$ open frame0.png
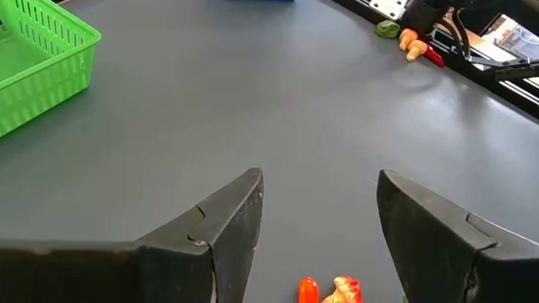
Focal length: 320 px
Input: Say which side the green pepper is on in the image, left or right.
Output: right
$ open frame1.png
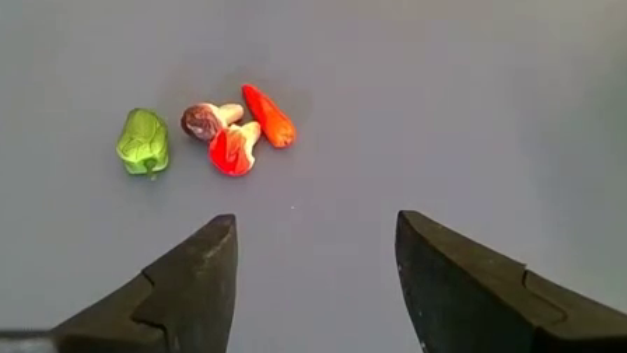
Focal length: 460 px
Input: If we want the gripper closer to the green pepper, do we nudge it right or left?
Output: left
